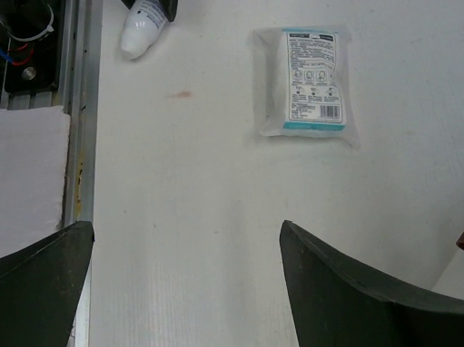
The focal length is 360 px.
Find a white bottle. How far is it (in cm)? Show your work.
Location: (144, 23)
Endpoints: (128, 15), (159, 33)
Size in pixels = sqrt((159 - 128)^2 + (33 - 15)^2) = 36 px
Actual size ≈ 4.3 cm
Distance = focal length * actual size / size in pixels = 360 * 4.3 / 36 = 43.0 cm
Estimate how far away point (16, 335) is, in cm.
9.0
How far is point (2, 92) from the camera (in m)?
0.46
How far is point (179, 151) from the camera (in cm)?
40.3
